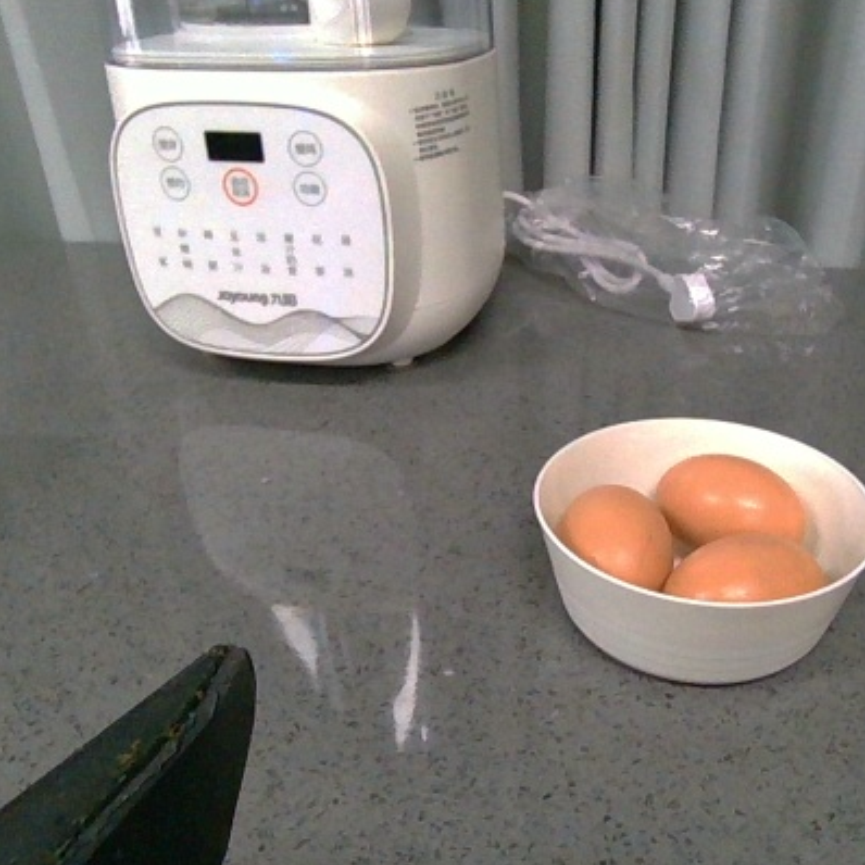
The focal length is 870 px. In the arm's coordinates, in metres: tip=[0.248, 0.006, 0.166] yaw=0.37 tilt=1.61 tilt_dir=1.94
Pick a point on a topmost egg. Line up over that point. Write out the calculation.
Topmost egg: at (713, 496)
Where the gripper would land: below the image
Offset right in the image ≈ 0.062 m
Offset up in the image ≈ 0.202 m
Image right, in the arm's axes = (cos(yaw), sin(yaw)) = (cos(0.37), sin(0.37)) = (0.932, 0.362)
Image up, in the arm's axes = (-sin(yaw), cos(yaw)) = (-0.362, 0.932)
Move = offset right * image right + offset up * image up = 0.062 * (0.932, 0.362) + 0.202 * (-0.362, 0.932) = (-0.015, 0.211) m
Goal = tip + move = (0.248, 0.006) + (-0.015, 0.211) = (0.233, 0.217) m
Length of the move = sqrt((-0.015)^2 + 0.211^2) = 0.212 m
Lined up already (within 0.02 m)? 0.212 >= 0.02, so no
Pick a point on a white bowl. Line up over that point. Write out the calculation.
White bowl: at (683, 640)
Where the gripper would land: below the image
Offset right in the image ≈ 0.041 m
Offset up in the image ≈ 0.135 m
Image right, in the arm's axes = (cos(yaw), sin(yaw)) = (cos(0.37), sin(0.37)) = (0.932, 0.362)
Image up, in the arm's axes = (-sin(yaw), cos(yaw)) = (-0.362, 0.932)
Move = offset right * image right + offset up * image up = 0.041 * (0.932, 0.362) + 0.135 * (-0.362, 0.932) = (-0.011, 0.141) m
Goal = tip + move = (0.248, 0.006) + (-0.011, 0.141) = (0.237, 0.147) m
Length of the move = sqrt((-0.011)^2 + 0.141^2) = 0.141 m
Lined up already (within 0.02 m)? 0.141 >= 0.02, so no
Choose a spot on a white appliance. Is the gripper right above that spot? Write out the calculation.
White appliance: at (307, 183)
Where the gripper would land: below the image
Offset right in the image ≈ -0.112 m
Offset up in the image ≈ 0.361 m
Image right, in the arm's axes = (cos(yaw), sin(yaw)) = (cos(0.37), sin(0.37)) = (0.932, 0.362)
Image up, in the arm's axes = (-sin(yaw), cos(yaw)) = (-0.362, 0.932)
Move = offset right * image right + offset up * image up = -0.112 * (0.932, 0.362) + 0.361 * (-0.362, 0.932) = (-0.235, 0.296) m
Goal = tip + move = (0.248, 0.006) + (-0.235, 0.296) = (0.013, 0.302) m
Length of the move = sqrt((-0.235)^2 + 0.296^2) = 0.378 m
Lined up (within 0.02 m)? 0.378 >= 0.02, so no
